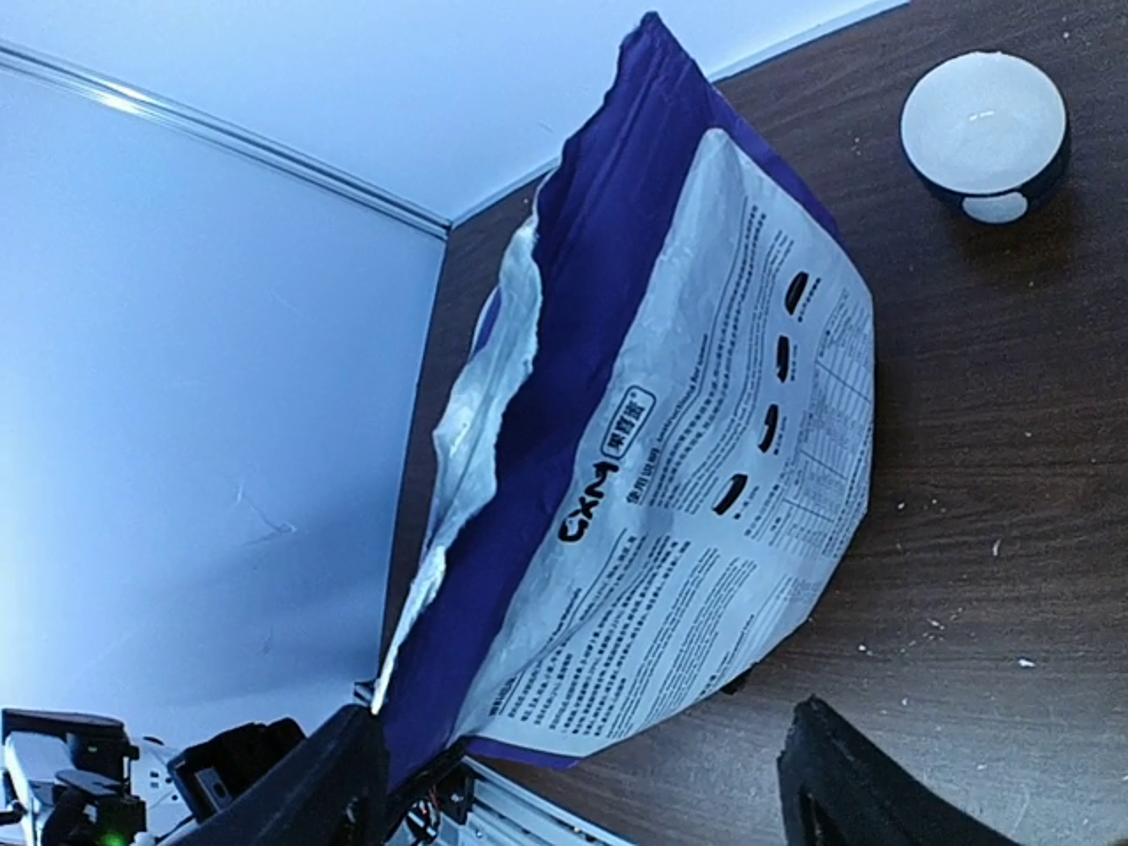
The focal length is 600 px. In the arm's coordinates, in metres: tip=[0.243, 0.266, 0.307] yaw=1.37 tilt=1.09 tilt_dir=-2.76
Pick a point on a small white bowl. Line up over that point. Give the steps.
Small white bowl: pixel (984, 122)
Going straight down, the gripper lands at: (956, 652)
Error right in the picture ≈ 0.125 m
Error up in the picture ≈ 0.310 m
Picture right, in the arm's axes = (cos(yaw), sin(yaw)) = (cos(1.37), sin(1.37)) = (0.199, 0.980)
Picture up, in the arm's axes = (-sin(yaw), cos(yaw)) = (-0.980, 0.199)
Move = error right × picture right + error up × picture up = 0.125 × (0.199, 0.980) + 0.310 × (-0.980, 0.199) = (-0.279, 0.184) m
Target = tip + move = (0.243, 0.266) + (-0.279, 0.184) = (-0.036, 0.450) m
Distance to move = √((-0.279)² + 0.184²) = 0.334 m
Lined up to begin with (within 0.02 m)? 0.334 ≥ 0.02, so no
